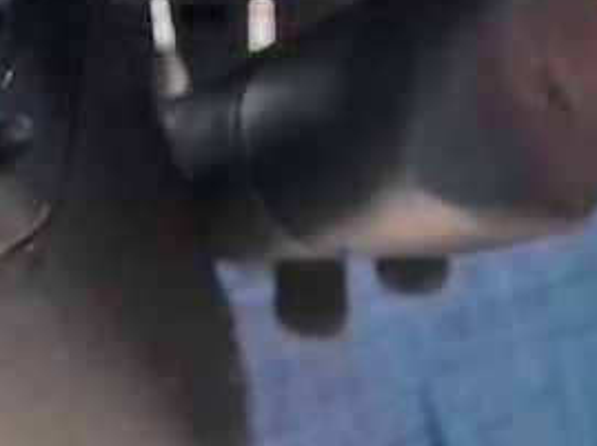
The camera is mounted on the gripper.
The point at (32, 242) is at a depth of 6 cm.
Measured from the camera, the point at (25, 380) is 7 cm away.
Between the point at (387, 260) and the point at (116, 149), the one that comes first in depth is the point at (116, 149).
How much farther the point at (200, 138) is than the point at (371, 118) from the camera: 2 cm.
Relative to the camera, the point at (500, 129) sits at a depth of 8 cm.
